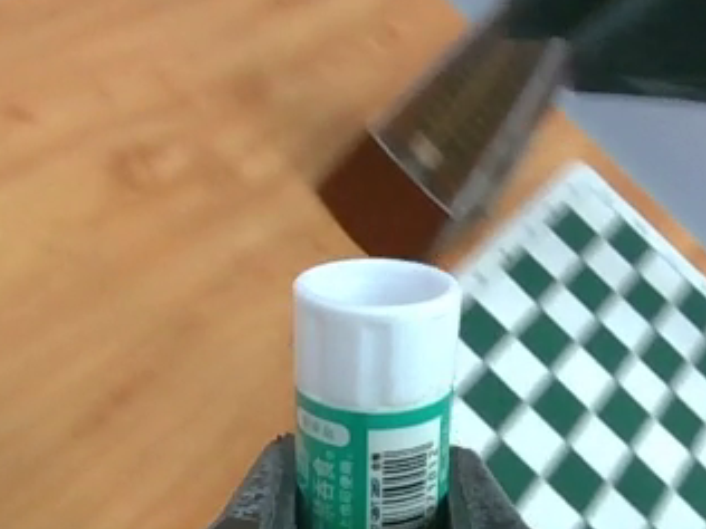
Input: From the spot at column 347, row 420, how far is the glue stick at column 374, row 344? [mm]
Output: 10 millimeters
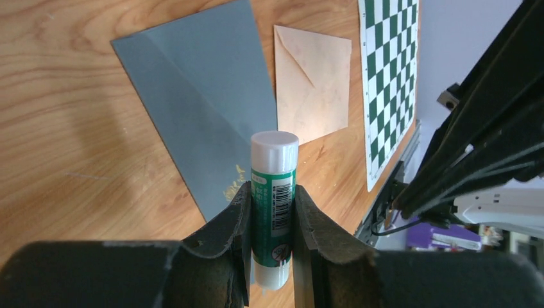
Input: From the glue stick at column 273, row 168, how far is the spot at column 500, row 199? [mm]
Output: 510 millimeters
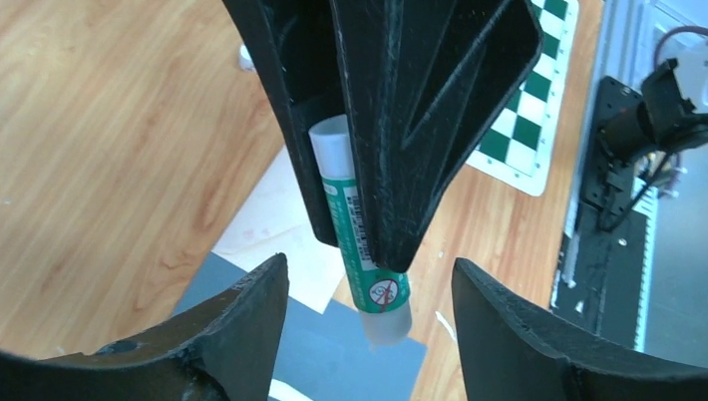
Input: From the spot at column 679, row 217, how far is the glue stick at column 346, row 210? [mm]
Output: 611 millimeters
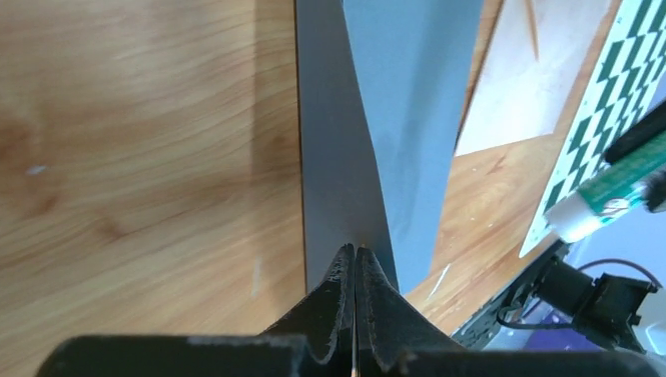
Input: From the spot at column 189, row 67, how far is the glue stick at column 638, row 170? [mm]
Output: 164 millimeters
